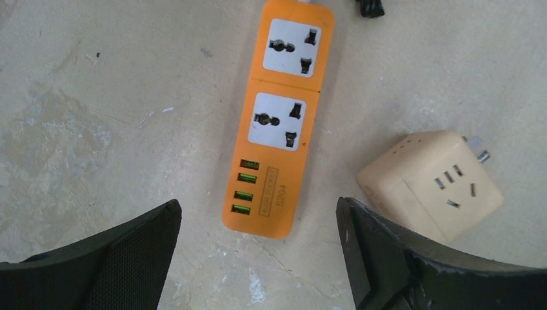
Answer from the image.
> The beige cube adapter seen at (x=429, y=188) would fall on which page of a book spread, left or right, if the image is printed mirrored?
Left
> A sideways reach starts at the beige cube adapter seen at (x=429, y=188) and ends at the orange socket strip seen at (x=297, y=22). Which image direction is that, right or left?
Left
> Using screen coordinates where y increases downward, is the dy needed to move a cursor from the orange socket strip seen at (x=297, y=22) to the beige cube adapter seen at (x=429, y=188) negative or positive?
Positive
